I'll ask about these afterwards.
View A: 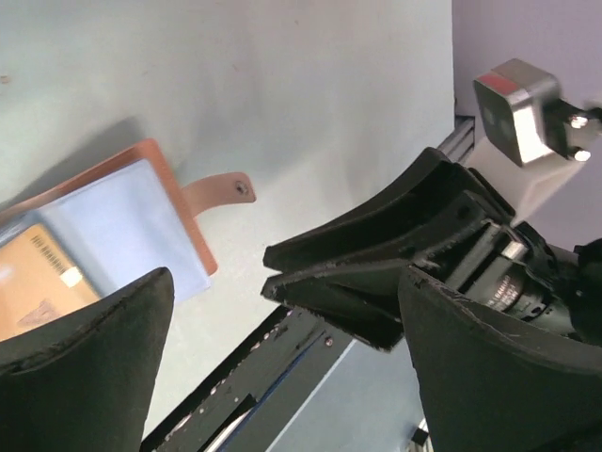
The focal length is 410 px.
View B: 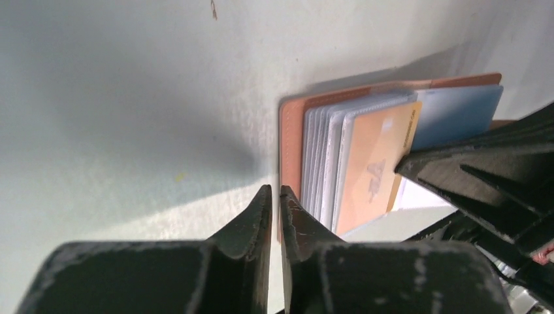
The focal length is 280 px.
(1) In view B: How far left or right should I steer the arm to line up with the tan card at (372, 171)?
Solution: 6.0 cm to the right
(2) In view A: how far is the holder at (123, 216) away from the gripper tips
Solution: 12.7 cm
